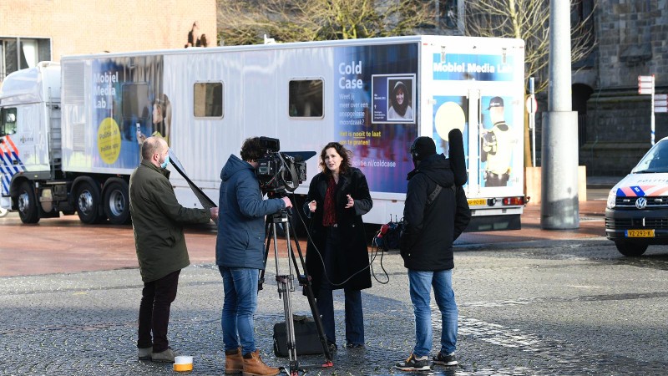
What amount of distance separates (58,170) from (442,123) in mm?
10110

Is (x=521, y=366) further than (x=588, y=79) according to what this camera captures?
No

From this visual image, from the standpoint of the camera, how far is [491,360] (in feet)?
28.9

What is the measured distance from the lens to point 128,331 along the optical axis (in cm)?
1026

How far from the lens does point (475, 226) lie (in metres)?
17.4

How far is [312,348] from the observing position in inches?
350

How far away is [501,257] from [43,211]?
1087 cm

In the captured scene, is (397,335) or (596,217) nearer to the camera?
(397,335)

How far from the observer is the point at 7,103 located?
24.1m

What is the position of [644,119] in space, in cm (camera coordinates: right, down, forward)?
(1094, -243, 4122)

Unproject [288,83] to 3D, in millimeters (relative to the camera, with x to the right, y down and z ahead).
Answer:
(-736, -1694, 18891)

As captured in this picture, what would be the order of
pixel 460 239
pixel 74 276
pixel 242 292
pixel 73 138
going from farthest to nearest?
pixel 73 138
pixel 460 239
pixel 74 276
pixel 242 292

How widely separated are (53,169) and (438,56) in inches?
398

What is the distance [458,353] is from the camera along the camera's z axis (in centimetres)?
912

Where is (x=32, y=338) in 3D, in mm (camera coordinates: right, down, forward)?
(-2550, 1273, 9875)

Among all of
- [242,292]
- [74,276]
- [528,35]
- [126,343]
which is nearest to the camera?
[242,292]

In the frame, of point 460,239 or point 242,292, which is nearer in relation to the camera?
point 242,292

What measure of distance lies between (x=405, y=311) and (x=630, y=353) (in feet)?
9.01

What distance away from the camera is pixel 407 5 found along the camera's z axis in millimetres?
36969

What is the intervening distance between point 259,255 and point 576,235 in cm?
1220

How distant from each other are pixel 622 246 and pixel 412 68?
3905 millimetres

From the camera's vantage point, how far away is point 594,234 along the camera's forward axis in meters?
19.7

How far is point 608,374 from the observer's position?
8258mm
